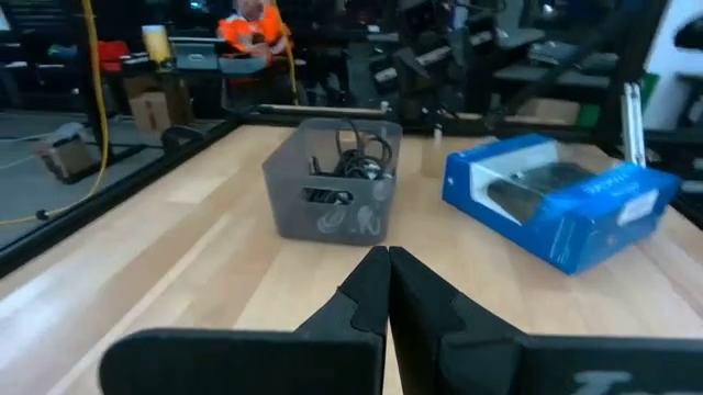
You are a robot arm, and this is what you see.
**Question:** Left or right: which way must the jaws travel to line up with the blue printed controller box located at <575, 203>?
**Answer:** The answer is right.

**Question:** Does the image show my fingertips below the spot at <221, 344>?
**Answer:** No.

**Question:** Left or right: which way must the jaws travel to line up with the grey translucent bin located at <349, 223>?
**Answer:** The answer is left.

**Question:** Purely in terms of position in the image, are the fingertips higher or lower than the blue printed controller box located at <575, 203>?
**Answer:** The fingertips are lower in the image.

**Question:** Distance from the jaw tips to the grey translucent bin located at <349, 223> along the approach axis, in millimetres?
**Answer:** Close to 239 millimetres.

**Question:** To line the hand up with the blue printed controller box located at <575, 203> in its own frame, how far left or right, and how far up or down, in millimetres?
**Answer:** Move the gripper 199 millimetres to the right and 62 millimetres down.

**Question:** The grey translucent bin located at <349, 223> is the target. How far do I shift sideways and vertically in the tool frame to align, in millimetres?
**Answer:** Aligning the claw with the grey translucent bin located at <349, 223> in the end effector's frame takes 16 millimetres to the left and 91 millimetres down.

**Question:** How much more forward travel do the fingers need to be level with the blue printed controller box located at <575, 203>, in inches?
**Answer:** I'd say 8.7 inches.

